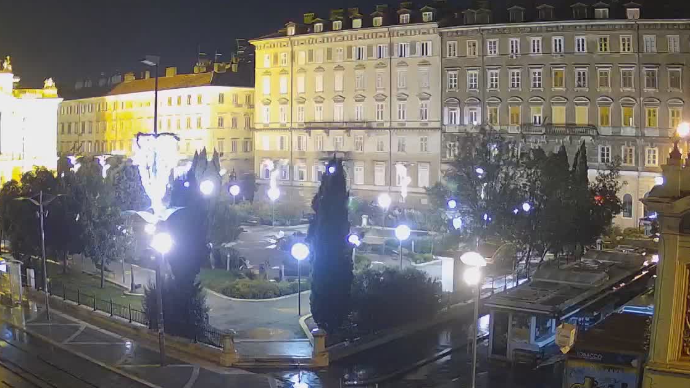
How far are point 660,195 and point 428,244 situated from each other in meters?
32.1

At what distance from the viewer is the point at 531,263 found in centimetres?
4459

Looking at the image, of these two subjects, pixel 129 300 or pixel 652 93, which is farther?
pixel 652 93

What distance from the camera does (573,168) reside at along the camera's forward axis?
42.8 m

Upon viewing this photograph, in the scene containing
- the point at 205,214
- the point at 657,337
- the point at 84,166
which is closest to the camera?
the point at 657,337

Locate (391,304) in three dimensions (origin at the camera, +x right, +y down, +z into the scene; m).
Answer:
(1.80, 4.23, 31.06)

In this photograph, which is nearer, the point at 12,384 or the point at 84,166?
the point at 12,384

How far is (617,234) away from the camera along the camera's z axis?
51599 mm

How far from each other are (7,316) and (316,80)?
41183 mm

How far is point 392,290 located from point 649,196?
15634 millimetres

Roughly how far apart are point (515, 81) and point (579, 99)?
16.7 ft

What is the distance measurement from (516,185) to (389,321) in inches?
554

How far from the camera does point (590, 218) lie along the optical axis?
41462 mm

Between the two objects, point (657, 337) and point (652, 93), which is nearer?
point (657, 337)

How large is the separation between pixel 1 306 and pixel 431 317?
1900cm

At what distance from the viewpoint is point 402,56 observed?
65.4 m

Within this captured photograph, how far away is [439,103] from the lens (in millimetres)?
63844

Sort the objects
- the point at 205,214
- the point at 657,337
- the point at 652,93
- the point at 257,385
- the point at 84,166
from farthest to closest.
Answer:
the point at 652,93 > the point at 84,166 > the point at 205,214 > the point at 257,385 > the point at 657,337

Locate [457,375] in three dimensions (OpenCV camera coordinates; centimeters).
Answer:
(353, 571, 2535)

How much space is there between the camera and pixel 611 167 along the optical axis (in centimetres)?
5070

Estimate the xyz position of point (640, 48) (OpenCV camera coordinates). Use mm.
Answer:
(20360, -10021, 55249)

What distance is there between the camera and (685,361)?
54.9 ft

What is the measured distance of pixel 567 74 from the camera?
5817 cm
